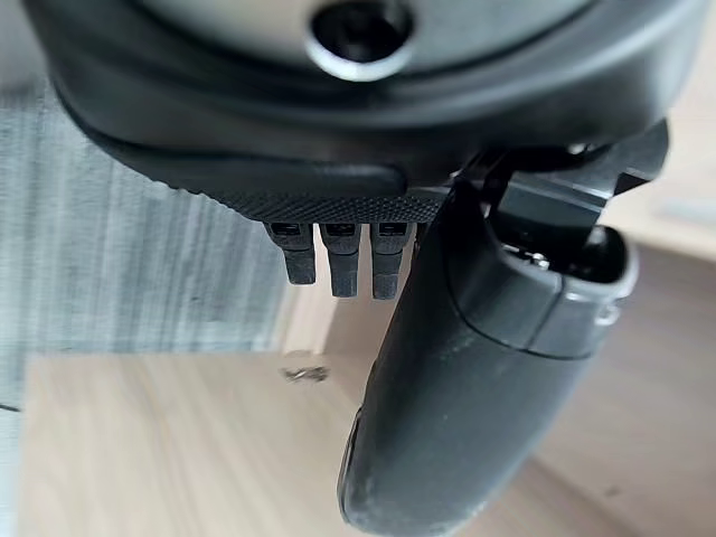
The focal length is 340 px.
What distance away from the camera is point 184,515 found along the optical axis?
34.9cm

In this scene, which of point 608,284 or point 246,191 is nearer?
point 608,284

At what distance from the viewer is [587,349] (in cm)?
4.9

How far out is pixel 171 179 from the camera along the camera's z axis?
65mm

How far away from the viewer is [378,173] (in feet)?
0.206

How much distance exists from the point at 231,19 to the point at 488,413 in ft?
0.212

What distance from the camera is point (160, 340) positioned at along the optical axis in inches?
23.32

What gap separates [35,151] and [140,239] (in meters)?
0.181

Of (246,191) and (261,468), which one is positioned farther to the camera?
(261,468)

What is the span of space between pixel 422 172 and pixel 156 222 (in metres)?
0.673

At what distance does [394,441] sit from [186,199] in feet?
2.199

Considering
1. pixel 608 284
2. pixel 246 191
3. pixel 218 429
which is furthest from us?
pixel 218 429

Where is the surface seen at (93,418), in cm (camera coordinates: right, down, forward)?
(-35.8, 17.4, 43.2)

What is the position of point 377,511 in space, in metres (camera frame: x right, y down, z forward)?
(0.001, 0.047, 0.070)

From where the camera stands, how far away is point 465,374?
0.052 m

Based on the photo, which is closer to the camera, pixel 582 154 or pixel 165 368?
pixel 582 154

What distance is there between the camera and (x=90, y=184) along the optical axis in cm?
54.1

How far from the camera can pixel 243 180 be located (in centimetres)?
6.4

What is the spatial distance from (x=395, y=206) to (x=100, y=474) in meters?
0.475

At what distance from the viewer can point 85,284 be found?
58.1 centimetres

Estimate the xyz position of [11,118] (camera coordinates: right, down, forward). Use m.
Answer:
(-0.510, -0.232, 0.465)

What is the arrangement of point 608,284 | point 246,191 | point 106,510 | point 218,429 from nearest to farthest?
point 608,284, point 246,191, point 106,510, point 218,429

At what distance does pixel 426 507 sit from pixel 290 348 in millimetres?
603
